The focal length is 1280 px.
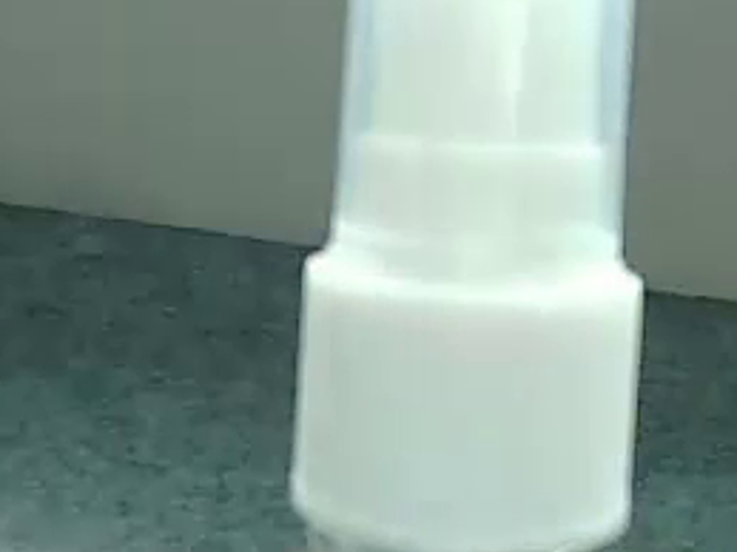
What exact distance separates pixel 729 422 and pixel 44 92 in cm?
26.8

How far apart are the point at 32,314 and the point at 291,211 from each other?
105 millimetres

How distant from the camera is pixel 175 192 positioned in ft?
1.603

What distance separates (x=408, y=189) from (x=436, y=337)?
1.0 cm

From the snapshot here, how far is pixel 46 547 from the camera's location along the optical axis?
0.354 meters

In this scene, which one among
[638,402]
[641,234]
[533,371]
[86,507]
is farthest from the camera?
[641,234]

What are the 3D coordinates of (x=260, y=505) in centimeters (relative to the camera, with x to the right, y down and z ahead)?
(-3.2, 6.8, 37.8)

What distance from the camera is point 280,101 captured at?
1.526 feet

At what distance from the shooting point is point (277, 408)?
1.364 feet

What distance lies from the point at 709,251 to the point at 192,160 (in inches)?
7.74

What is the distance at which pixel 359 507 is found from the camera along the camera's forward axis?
92 mm

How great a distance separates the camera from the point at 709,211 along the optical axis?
0.476 metres

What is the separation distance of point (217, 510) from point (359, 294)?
29.5 cm

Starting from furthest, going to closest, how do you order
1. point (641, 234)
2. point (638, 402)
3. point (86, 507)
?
point (641, 234) → point (638, 402) → point (86, 507)

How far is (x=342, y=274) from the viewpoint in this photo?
9.2 cm

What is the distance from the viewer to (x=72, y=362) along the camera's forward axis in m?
0.422

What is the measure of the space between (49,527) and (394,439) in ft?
0.957

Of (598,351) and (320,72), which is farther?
(320,72)

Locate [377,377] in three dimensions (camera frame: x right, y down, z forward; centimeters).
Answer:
(0.1, 0.7, 9.0)

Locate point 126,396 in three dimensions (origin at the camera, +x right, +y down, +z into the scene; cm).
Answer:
(-7.7, 3.9, 41.1)

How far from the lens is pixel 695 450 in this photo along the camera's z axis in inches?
16.61
